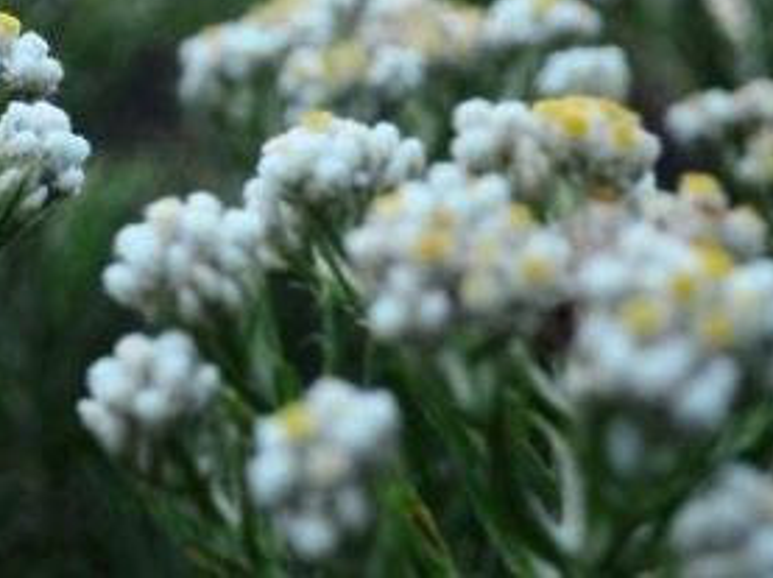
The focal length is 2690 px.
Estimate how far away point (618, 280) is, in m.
0.503
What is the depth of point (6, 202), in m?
0.559
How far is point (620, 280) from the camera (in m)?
0.503
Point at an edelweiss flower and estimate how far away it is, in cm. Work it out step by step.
Location: (456, 258)
Edges: (350, 255), (570, 261)
Size in pixels = sqrt((570 - 350)^2 + (261 - 255)^2) = 220 px
Physical size: about 4.2 cm
Distance = focal length * physical size / size in pixels = 2690 * 4.2 / 220 = 51.4 cm
